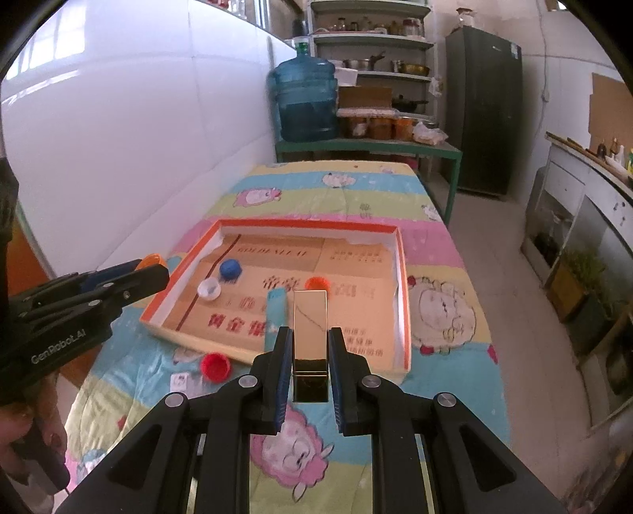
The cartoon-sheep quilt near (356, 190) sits 525 mm from the camera.
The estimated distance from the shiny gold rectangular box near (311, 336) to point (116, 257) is 347 mm.
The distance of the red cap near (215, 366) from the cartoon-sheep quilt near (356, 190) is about 458 mm.
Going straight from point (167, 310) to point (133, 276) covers 190 mm.
